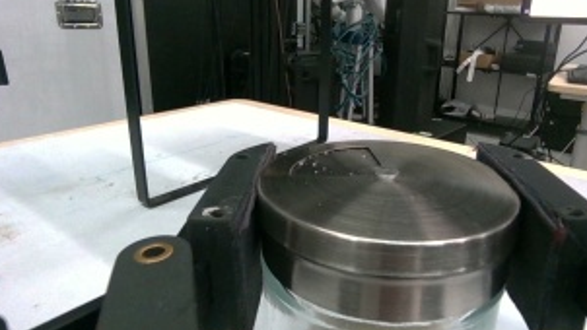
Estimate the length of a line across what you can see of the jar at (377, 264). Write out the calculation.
Physical size ≈ 4.4 cm
Edge pixels: (265, 264), (506, 264)
Size in the image = 506 - 265 = 241 px
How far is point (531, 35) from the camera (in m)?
2.841
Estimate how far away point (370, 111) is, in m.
2.438
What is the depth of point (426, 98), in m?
2.495
